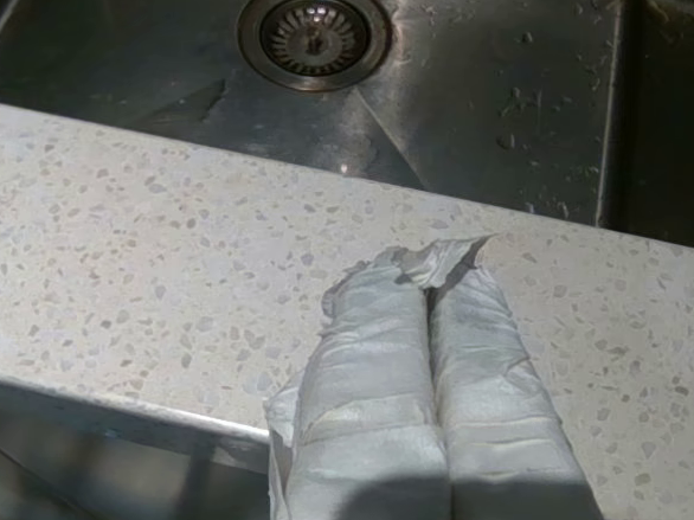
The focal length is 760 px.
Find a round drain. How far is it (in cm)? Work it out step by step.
Position in the image: (313, 30)
Endpoints: (239, 34), (387, 34)
Size in pixels = 387 - 239 = 148 px
Physical size ≈ 11.3 cm
Distance = focal length · physical size / size in pixels = 760 · 11.3 / 148 = 58.0 cm
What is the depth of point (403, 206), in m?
0.263
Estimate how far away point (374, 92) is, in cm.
55.9
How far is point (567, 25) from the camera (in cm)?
59.2
